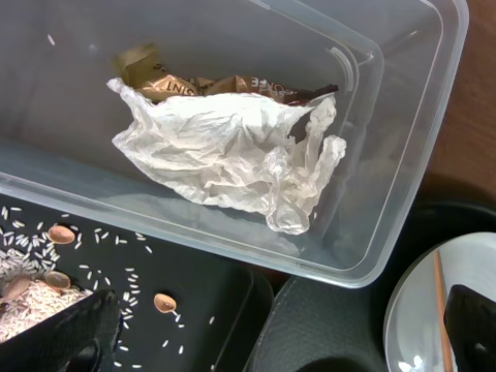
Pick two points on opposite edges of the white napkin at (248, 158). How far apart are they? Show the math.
True size ≈ 15.8 cm
Edge pixels: (119, 150), (336, 165)
Apparent size = sqrt((336 - 119)^2 + (165 - 150)^2) = 218 px
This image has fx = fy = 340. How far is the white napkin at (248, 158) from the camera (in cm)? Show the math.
Distance = focal length * true size / apparent size = 340 * 15.8 / 218 = 24.6 cm
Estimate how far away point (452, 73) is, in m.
0.192
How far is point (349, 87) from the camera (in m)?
0.289
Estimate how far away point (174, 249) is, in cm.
26.9
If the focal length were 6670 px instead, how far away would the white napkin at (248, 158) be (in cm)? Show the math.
Distance = focal length * true size / apparent size = 6670 * 15.8 / 218 = 483.4 cm
